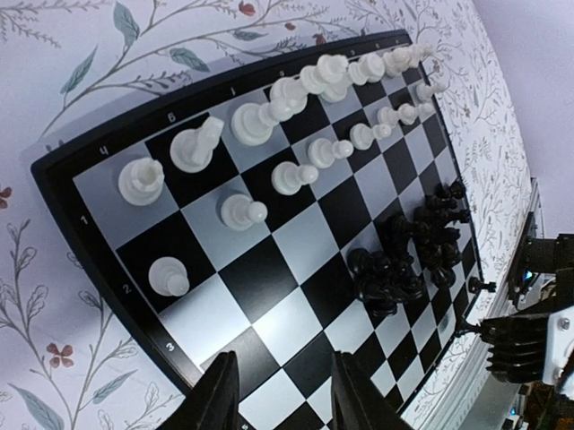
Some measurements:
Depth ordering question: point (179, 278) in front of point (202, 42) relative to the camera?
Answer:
Yes
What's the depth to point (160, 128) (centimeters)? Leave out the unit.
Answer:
11.5
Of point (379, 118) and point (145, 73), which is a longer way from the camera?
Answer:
point (379, 118)
